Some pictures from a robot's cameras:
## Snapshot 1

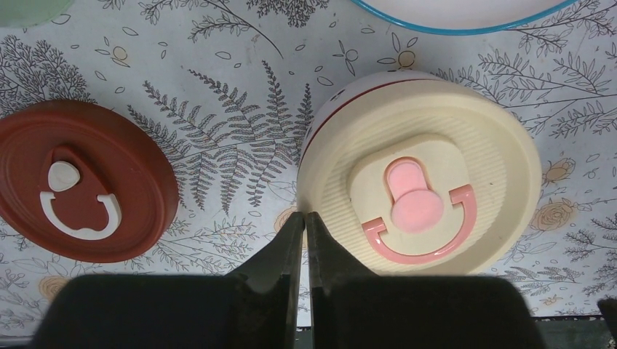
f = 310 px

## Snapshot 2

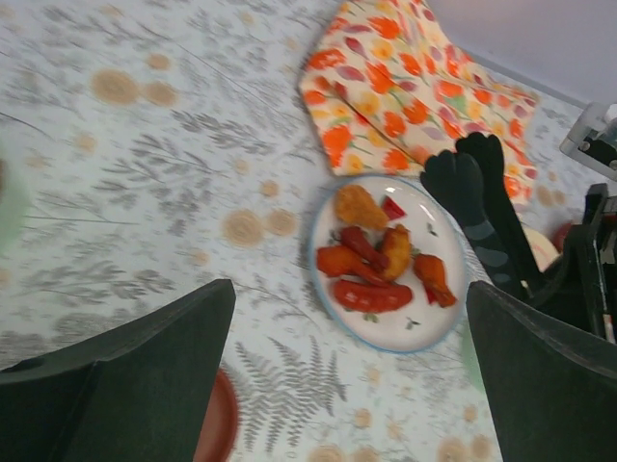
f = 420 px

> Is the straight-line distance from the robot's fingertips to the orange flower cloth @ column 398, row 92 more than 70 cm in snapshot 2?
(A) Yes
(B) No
(B)
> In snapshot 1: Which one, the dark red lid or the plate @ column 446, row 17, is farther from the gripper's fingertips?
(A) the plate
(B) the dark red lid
(B)
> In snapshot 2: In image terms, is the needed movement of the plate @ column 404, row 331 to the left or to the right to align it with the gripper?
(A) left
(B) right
(A)
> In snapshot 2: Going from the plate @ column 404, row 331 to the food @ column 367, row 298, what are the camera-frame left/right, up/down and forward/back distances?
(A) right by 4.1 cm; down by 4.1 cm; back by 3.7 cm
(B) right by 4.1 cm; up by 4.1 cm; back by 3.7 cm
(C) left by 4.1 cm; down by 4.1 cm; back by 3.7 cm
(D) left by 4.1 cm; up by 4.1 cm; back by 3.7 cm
(D)
